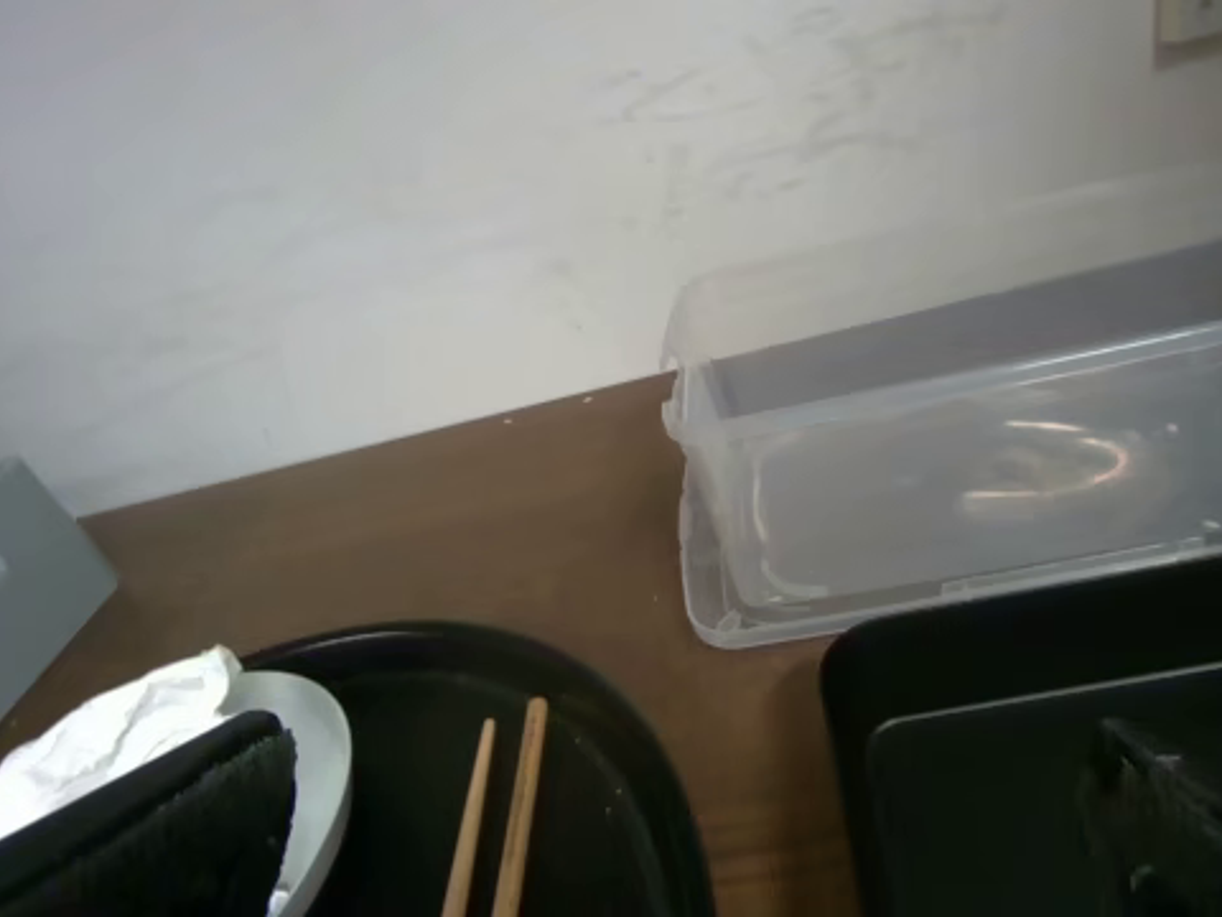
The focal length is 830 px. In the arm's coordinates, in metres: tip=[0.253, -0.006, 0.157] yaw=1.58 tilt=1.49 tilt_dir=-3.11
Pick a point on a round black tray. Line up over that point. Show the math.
Round black tray: pixel (423, 676)
Going straight down, the gripper lands: below the picture
Error right in the picture ≈ -0.165 m
Error up in the picture ≈ 0.216 m
Picture right, in the arm's axes = (cos(yaw), sin(yaw)) = (cos(1.58), sin(1.58)) = (-0.009, 1.000)
Picture up, in the arm's axes = (-sin(yaw), cos(yaw)) = (-1.000, -0.009)
Move = error right · picture right + error up · picture up = -0.165 · (-0.009, 1.000) + 0.216 · (-1.000, -0.009) = (-0.215, -0.167) m
New position = tip + move = (0.253, -0.006) + (-0.215, -0.167) = (0.038, -0.173) m
Length of the move = √((-0.215)² + (-0.167)²) = 0.272 m
Lined up already (within 0.02 m)? 0.272 ≥ 0.02, so no
